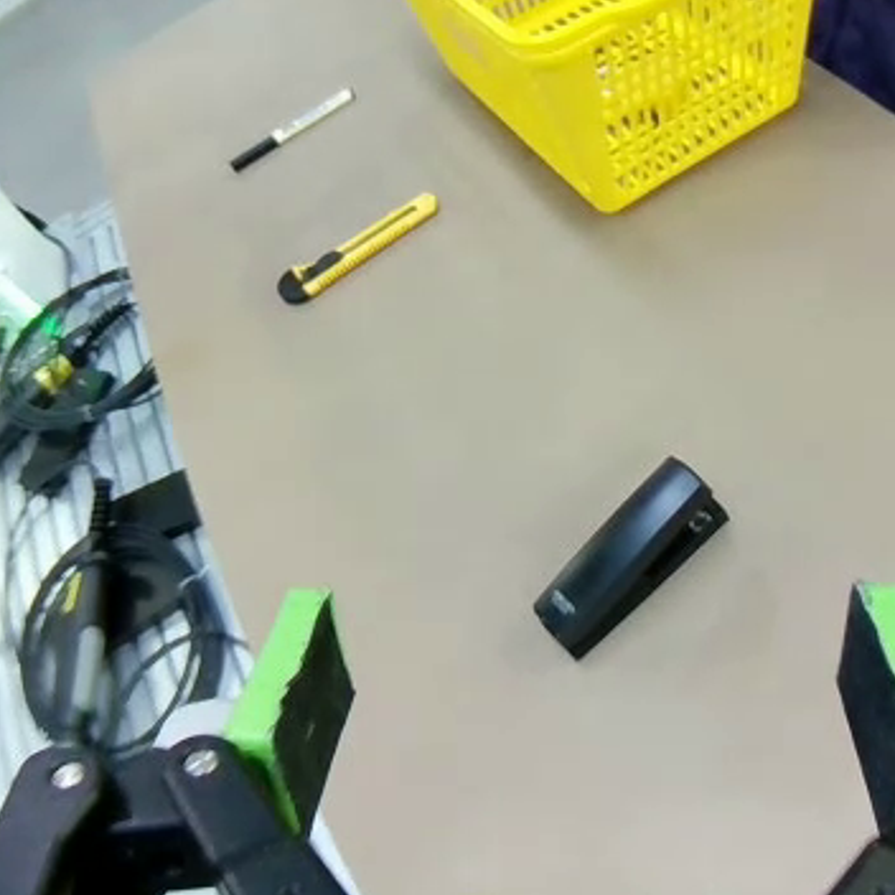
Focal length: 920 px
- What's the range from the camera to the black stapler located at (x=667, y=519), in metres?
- Looks like 0.473 metres.
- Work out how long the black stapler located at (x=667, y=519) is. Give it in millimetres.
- Probably 113 millimetres.
